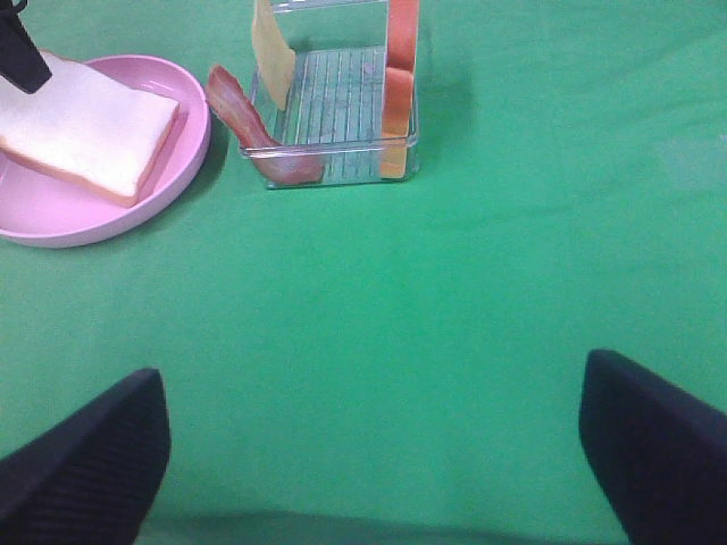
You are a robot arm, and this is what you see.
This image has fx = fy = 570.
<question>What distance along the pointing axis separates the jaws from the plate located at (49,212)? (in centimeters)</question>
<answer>Ignoring sideways offset, the plate is ahead of the fingertips along the tool axis by 33.5 cm.</answer>
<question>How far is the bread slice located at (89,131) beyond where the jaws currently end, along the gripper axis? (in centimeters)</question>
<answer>Only counting the approach direction, the bread slice located at (89,131) is forward of the fingertip plane by 36.1 cm.</answer>
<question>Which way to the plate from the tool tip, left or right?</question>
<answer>From the hand's current position, the plate is to the left.</answer>
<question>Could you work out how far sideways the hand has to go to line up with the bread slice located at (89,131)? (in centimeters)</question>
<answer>In the left-right direction, the bread slice located at (89,131) is displaced from the claw by 20.9 cm left.</answer>
